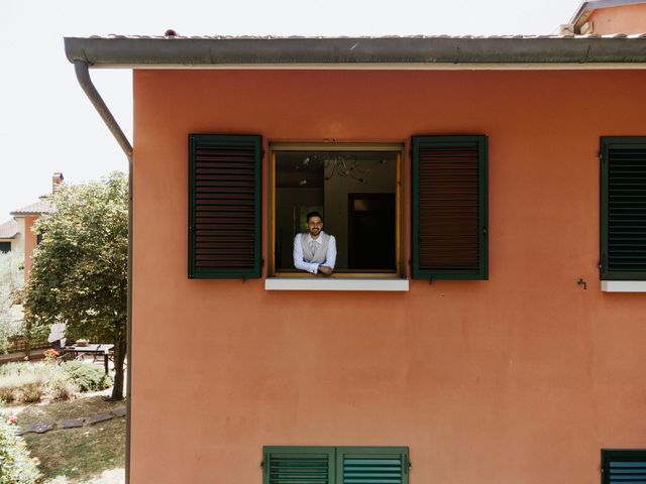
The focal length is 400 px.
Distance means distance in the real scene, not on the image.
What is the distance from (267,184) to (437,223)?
1459 millimetres

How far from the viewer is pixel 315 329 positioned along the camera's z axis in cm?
332

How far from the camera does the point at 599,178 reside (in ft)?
10.9

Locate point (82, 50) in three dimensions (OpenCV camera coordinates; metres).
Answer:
(-1.60, -1.27, 2.67)

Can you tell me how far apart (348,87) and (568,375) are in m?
3.01

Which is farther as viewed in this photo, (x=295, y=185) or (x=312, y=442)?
(x=295, y=185)

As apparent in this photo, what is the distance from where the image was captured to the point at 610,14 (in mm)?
5617

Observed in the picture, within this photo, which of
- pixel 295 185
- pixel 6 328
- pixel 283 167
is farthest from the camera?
pixel 6 328

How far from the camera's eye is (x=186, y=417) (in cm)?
332

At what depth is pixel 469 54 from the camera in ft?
8.80

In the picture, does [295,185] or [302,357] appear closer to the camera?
[302,357]

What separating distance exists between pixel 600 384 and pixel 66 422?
40.4 ft

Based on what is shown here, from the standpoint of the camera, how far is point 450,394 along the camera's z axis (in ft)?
10.9

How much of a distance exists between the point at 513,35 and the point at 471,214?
1307 mm

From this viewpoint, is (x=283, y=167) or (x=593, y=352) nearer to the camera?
(x=593, y=352)

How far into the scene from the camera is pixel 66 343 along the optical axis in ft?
62.0

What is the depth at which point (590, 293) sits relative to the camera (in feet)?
10.9

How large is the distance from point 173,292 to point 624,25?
698 centimetres

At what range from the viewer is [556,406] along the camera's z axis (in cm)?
330

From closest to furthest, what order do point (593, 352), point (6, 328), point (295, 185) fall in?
1. point (593, 352)
2. point (295, 185)
3. point (6, 328)

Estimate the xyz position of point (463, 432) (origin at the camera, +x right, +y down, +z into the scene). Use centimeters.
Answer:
(116, 157, 331)

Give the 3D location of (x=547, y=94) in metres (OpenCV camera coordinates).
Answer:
(1.88, -1.24, 3.35)

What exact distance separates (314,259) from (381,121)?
139 centimetres
